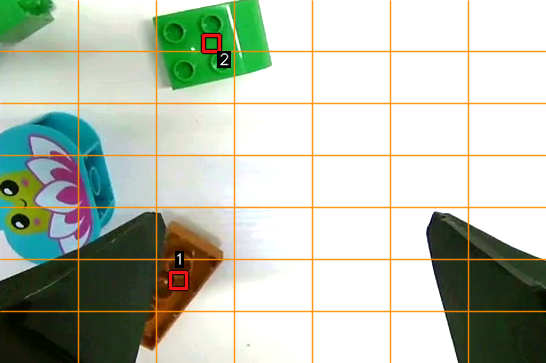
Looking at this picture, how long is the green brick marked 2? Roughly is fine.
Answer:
2 in
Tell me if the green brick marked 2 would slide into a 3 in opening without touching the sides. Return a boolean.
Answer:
True
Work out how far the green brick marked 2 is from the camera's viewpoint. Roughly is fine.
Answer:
8 in
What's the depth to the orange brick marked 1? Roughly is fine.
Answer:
9 in
